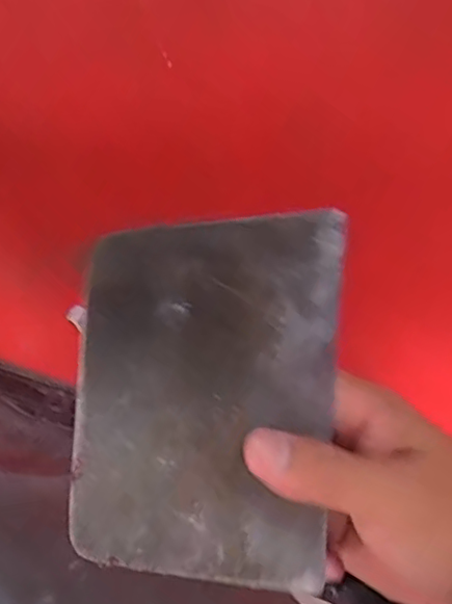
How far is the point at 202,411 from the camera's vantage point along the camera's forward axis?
236 millimetres

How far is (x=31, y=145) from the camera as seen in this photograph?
1212mm

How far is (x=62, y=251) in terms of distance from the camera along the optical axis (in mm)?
1384

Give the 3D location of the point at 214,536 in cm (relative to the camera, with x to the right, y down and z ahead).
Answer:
(-0.4, 8.6, 23.3)

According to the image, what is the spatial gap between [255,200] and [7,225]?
50.7 cm

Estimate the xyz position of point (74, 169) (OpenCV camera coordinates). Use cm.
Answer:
(-28.9, -25.1, 126.1)

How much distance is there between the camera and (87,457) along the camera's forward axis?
0.734 feet

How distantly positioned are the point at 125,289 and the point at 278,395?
6.9 centimetres

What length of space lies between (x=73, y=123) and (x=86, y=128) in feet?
0.082

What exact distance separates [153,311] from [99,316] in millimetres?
19

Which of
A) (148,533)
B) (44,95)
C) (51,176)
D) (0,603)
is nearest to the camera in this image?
(148,533)

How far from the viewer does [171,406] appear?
0.233 meters

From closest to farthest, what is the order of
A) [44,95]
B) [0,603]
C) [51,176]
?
[0,603]
[44,95]
[51,176]

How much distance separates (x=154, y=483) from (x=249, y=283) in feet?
0.264

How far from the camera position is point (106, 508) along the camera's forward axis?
0.736ft

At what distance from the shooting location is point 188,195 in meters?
1.283

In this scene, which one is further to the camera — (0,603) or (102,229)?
(102,229)

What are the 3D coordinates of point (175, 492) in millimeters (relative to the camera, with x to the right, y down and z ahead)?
(-18, 68, 231)

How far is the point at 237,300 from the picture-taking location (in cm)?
24.1

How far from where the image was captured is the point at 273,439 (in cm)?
23.2

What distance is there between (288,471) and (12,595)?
0.139 meters

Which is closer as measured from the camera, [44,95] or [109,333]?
[109,333]

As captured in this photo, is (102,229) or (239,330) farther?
(102,229)
